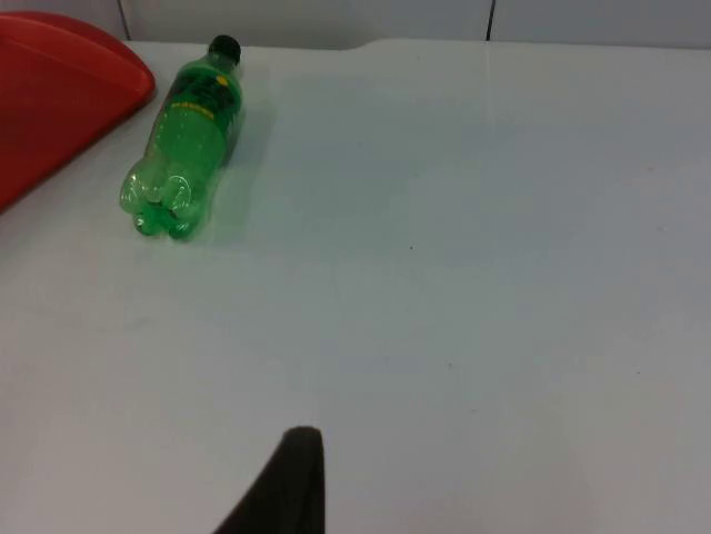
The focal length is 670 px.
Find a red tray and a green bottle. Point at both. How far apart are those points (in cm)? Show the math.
Red tray: at (72, 82), depth ≈ 66.9 cm
Green bottle: at (167, 189), depth ≈ 50.5 cm
Offset in the image plane ≈ 18.6 cm
Depth offset = 66.9 - 50.5 = 16.4 cm
Straight-line distance = √(offset in the image plane² + depth offset²) = √(18.6² + 16.4²) = 24.8 cm
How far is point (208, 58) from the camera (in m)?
0.61
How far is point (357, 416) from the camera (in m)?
0.43
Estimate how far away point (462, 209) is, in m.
0.56
